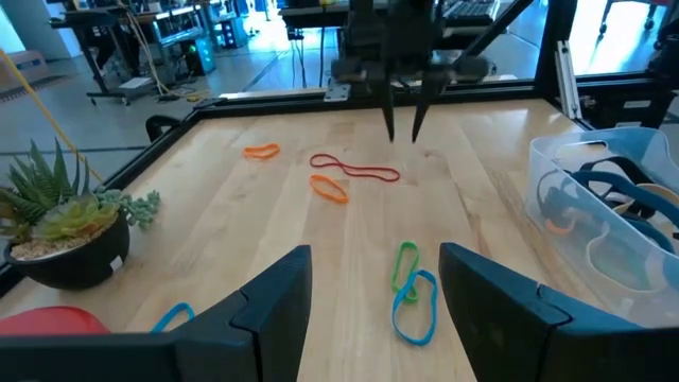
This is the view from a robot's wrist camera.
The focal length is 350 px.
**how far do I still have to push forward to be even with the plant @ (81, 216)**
Roughly 0.195 m

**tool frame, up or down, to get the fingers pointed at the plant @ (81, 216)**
Down

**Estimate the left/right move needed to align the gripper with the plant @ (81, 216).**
0.256 m to the left

